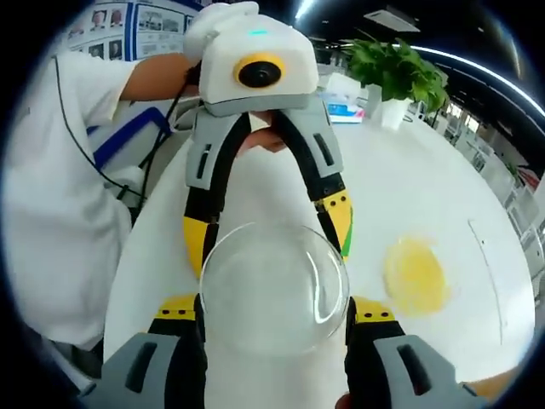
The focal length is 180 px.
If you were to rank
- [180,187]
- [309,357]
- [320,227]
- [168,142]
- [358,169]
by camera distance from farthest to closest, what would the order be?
[168,142], [358,169], [180,187], [320,227], [309,357]

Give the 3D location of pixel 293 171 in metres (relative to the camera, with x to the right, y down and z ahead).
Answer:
(0.018, -0.054, 0.250)

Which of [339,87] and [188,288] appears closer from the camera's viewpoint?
[188,288]

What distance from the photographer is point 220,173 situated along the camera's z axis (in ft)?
0.42

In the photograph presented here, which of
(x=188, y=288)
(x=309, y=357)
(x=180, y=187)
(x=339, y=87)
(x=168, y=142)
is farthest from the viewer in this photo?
(x=168, y=142)

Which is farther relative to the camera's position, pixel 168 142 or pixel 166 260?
pixel 168 142

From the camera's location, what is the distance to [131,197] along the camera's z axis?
0.35 m

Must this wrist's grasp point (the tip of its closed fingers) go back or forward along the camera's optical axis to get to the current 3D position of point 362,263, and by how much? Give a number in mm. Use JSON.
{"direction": "forward", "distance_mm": 34}

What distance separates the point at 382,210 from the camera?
0.702 feet

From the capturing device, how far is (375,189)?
24.3 centimetres

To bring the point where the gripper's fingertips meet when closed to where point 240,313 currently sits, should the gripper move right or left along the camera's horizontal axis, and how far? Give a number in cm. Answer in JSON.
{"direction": "left", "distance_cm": 4.0}

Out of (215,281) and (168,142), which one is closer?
(215,281)

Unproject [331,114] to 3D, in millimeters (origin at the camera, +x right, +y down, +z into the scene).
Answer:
(122, -230, 378)

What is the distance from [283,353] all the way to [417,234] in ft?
0.70

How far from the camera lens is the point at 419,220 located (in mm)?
208

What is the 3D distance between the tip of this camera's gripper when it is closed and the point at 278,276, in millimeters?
16

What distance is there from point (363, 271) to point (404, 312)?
0.07 meters

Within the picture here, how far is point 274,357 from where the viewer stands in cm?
9.5

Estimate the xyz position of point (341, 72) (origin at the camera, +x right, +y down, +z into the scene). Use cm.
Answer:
(63.7, -143.0, 139.8)

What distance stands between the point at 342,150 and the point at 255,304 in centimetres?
29.7

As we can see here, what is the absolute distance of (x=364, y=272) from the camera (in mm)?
155

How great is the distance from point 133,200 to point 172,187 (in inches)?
11.12

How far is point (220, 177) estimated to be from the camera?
0.13 m

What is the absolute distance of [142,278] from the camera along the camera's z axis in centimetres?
12.7

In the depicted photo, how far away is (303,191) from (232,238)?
11.1cm

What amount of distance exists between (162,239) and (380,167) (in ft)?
1.15

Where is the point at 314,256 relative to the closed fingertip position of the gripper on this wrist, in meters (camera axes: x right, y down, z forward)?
(0.018, -0.016, 0.021)
